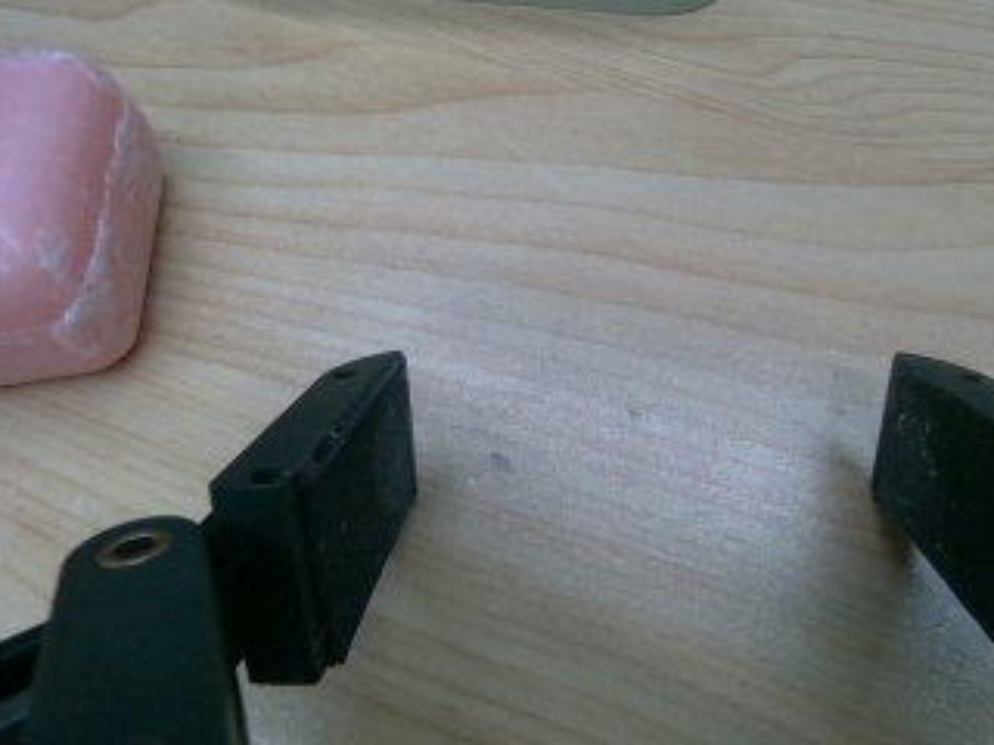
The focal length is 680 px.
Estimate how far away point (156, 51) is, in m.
0.153
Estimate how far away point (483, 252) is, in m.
0.125
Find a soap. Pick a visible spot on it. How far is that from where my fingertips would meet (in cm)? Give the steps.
Where the fingertips would meet: at (642, 411), depth: about 11.2 cm
Soap: at (29, 218), depth: about 9.8 cm
Forward = object depth - fingertip depth = 9.8 - 11.2 = -1.4 cm
Right of the fingertips: about -9.1 cm
Down from the fingertips: about -2.9 cm
Total distance = sqrt(forward^2 + right^2 + down^2) = sqrt((-1.4)^2 + (-9.1)^2 + (-2.9)^2) = 9.7 cm
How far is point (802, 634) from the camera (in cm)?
9.4
